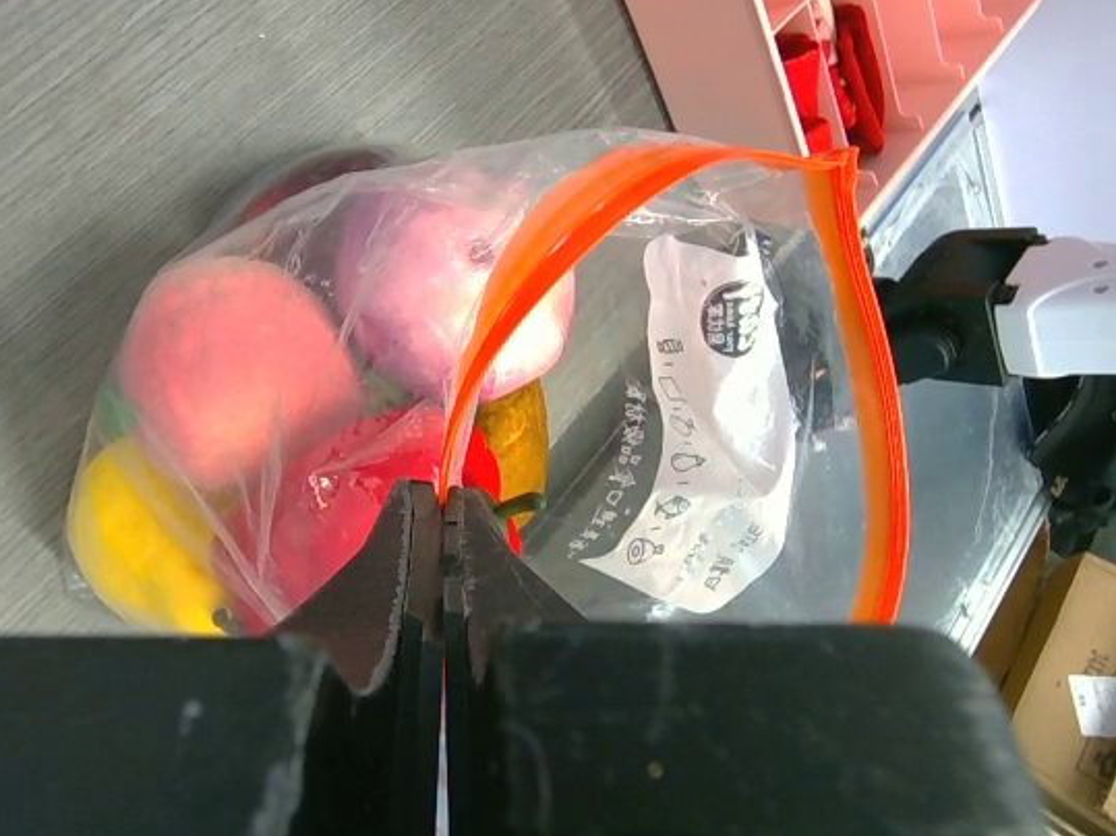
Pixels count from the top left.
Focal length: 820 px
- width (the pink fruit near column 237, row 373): 0.061 metres.
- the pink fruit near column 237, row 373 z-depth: 0.229 metres.
